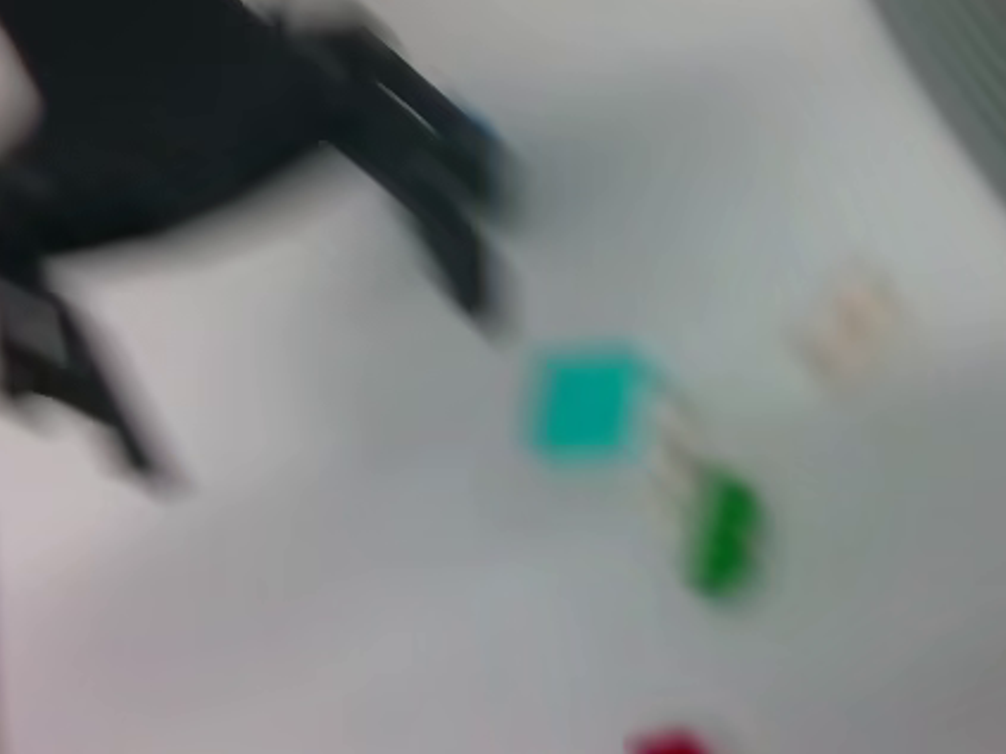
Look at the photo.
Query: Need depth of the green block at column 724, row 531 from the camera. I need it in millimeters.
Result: 369
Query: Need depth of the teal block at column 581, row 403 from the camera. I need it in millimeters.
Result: 399
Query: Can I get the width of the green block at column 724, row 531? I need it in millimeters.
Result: 16
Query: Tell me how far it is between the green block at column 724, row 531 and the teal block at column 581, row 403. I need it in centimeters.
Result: 5.9
